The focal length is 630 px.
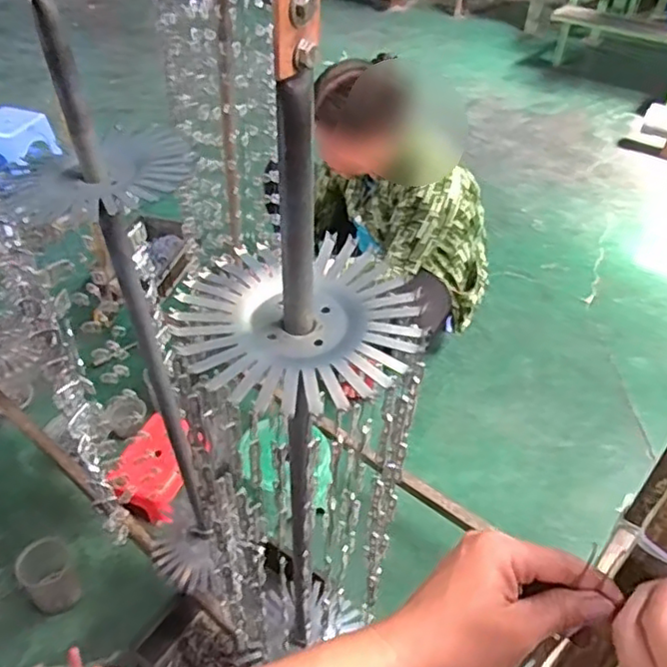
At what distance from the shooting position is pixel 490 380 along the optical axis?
192.4 cm

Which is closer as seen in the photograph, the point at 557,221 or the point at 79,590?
the point at 79,590

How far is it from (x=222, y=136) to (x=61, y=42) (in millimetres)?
613

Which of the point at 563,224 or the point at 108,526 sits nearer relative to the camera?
the point at 108,526

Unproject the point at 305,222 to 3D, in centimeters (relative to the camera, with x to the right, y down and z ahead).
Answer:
(-2.1, -8.1, 45.9)

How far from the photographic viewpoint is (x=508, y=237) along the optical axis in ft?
8.19

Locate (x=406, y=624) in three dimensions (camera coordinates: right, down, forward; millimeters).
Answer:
(38, 153, 337)

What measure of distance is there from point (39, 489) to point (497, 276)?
5.365 ft

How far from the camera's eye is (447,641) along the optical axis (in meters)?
0.33

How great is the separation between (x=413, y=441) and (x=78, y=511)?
91.2cm

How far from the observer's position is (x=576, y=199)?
2610mm

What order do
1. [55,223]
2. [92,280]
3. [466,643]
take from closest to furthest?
[466,643], [55,223], [92,280]

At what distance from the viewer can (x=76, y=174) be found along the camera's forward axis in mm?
644

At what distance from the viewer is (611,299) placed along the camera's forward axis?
2157 millimetres

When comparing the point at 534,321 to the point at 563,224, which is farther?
the point at 563,224

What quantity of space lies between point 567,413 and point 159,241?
1488 mm

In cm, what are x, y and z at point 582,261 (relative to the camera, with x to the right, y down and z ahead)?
(90.2, -26.4, 235.0)

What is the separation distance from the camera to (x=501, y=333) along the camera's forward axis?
6.416 ft

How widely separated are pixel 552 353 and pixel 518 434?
439 millimetres

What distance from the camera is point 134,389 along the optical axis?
98.9 cm

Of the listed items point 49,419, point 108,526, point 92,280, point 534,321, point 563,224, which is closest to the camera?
point 92,280

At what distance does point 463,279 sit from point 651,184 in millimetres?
1348

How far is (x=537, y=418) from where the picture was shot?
5.789 feet
